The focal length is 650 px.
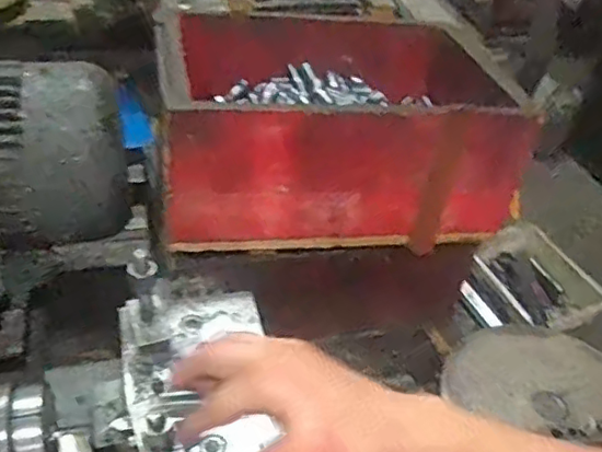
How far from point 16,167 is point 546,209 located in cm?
205.3

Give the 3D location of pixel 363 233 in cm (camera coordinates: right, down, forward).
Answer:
(6.5, 0.8, 67.2)

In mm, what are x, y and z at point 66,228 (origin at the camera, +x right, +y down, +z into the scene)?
(-250, 3, 700)

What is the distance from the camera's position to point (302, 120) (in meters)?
0.59

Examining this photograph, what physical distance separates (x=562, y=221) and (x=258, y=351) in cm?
220.6

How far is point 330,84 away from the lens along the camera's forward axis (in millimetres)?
778

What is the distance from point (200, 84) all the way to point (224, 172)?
0.698 feet

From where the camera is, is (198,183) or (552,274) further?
(552,274)

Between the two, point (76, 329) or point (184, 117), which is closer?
point (184, 117)

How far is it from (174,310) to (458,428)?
29.2 cm

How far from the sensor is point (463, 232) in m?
0.71

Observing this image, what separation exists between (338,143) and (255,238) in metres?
0.13

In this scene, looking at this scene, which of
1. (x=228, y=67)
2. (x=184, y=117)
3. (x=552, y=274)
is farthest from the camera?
(x=552, y=274)

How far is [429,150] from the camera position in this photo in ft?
2.05

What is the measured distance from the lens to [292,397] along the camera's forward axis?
31.7 centimetres

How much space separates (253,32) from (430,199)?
0.964ft

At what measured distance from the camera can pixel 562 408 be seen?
577mm

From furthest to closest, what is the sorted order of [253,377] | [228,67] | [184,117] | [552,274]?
[552,274]
[228,67]
[184,117]
[253,377]

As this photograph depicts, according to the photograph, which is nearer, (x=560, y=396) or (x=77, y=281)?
(x=560, y=396)

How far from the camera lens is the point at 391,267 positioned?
0.86 metres

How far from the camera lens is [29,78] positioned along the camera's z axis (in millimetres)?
659

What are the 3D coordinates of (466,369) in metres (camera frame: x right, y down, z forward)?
(0.155, 0.134, 0.605)

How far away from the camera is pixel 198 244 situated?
647 mm
